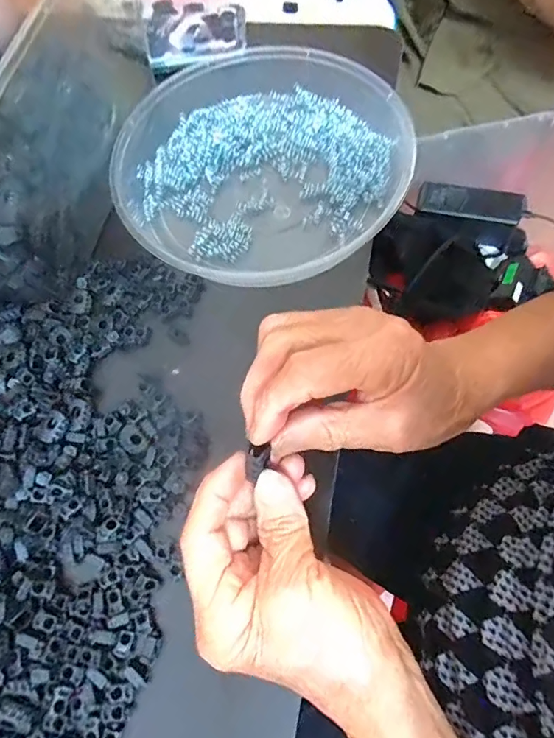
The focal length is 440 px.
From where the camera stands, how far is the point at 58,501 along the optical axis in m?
0.269

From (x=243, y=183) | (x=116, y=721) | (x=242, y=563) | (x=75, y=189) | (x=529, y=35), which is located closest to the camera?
(x=242, y=563)

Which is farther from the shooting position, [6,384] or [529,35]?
[529,35]

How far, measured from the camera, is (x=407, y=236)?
54.0 cm

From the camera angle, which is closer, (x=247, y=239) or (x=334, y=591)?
(x=334, y=591)

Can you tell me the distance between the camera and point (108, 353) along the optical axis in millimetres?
325

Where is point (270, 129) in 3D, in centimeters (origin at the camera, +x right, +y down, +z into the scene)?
(-0.6, -21.2, 38.7)

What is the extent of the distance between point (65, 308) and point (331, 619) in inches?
11.16

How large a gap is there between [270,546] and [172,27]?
1.665 ft

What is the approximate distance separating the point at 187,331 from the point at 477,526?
25.9 cm

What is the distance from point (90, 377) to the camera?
32.1 cm

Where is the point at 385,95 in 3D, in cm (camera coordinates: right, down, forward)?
(8.9, -22.5, 35.9)

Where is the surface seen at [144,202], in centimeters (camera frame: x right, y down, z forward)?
(-11.2, -14.1, 36.9)

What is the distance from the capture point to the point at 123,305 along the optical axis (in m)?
0.334

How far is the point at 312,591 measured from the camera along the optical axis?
0.178 m

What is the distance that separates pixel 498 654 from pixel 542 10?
70.9 centimetres

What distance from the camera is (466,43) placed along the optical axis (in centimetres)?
64.8

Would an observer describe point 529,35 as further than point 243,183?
Yes

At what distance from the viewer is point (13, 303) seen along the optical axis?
31.7cm

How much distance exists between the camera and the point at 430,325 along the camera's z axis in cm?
52.6

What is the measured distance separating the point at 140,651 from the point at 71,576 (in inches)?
2.43

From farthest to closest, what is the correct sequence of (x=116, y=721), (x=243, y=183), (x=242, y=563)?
(x=243, y=183) → (x=116, y=721) → (x=242, y=563)

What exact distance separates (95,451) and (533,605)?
11.11 inches
